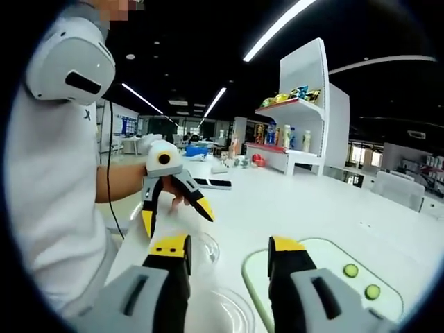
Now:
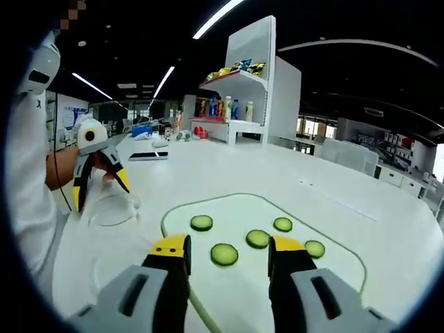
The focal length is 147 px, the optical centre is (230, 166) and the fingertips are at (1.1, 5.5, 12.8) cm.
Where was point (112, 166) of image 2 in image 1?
[189, 193]
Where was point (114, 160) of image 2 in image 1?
[191, 187]
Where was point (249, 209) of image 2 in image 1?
[322, 255]
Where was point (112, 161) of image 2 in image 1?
[189, 188]
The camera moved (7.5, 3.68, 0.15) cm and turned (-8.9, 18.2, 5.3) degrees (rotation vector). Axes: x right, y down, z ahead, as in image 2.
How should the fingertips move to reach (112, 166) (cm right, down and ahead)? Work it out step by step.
Match in image 1: (189, 193)
Lens distortion: too large to triangulate
Depth by eye ≈ 20.7 cm
Right of the camera ≈ -22.1 cm
Down from the camera ≈ 0.0 cm
From the fingertips = (right, down, depth) - fingertips = (-22.1, 0.0, 20.7) - (1.1, 5.5, 12.8) = (-23.2, -5.5, 7.9) cm
Between the fingers? no
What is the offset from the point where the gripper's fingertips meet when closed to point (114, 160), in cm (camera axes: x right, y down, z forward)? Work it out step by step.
Match in image 1: (191, 187)
Lens distortion: too large to triangulate
Depth by eye ≈ 21.7 cm
Right of the camera ≈ -22.5 cm
Down from the camera ≈ -1.2 cm
From the fingertips = (right, down, depth) - fingertips = (-22.5, -1.2, 21.7) - (1.1, 5.5, 12.8) = (-23.6, -6.7, 8.9) cm
Between the fingers? no
